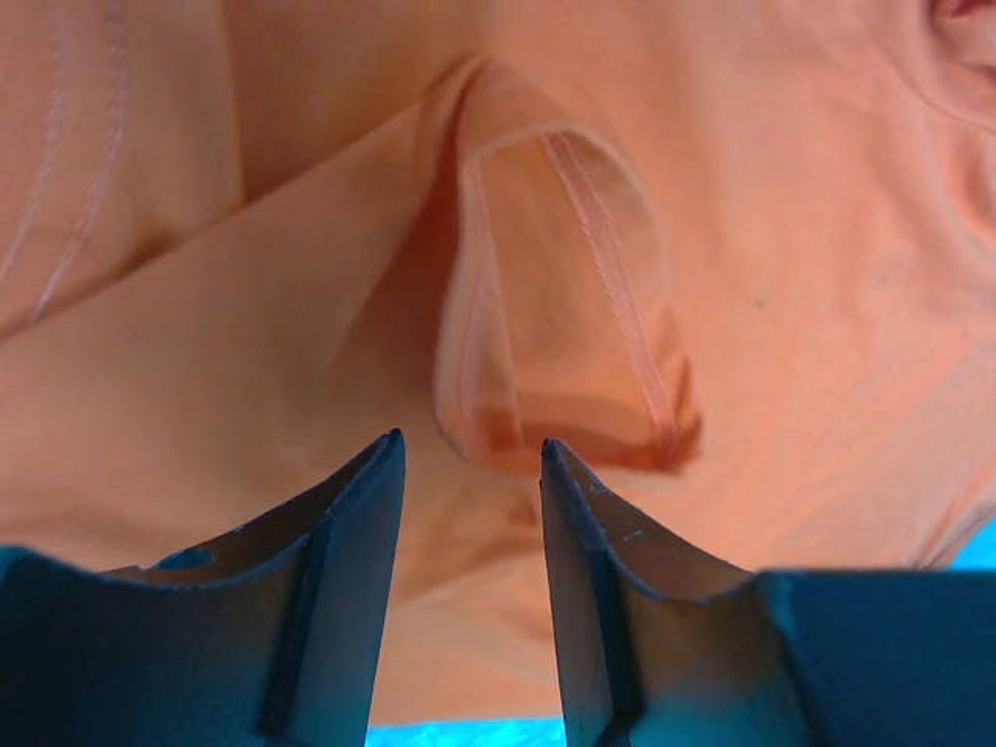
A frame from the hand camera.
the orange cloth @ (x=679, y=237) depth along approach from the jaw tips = 6.2 cm
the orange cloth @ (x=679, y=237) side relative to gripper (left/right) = Right
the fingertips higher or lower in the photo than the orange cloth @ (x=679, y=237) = Lower
